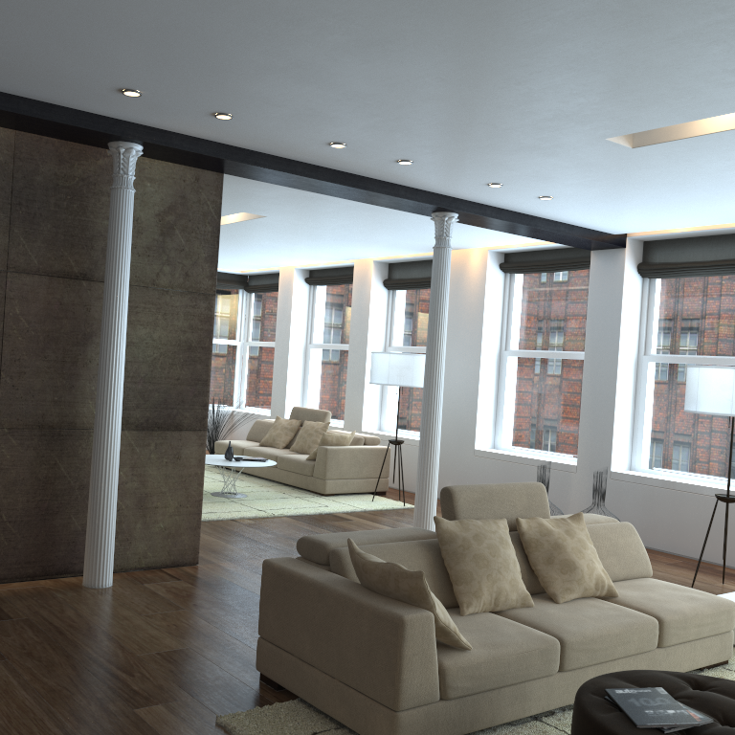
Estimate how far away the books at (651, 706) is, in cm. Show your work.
Edges: (605, 690), (711, 719)
Real size ≈ 40.0 cm
Size in pixels = √((711 − 605)² + (719 − 690)²) = 110 px
Focal length ≈ 850 px
Distance from the camera = focal length × real size ÷ size in pixels = 850 × 40.0 ÷ 110 = 309.1 cm
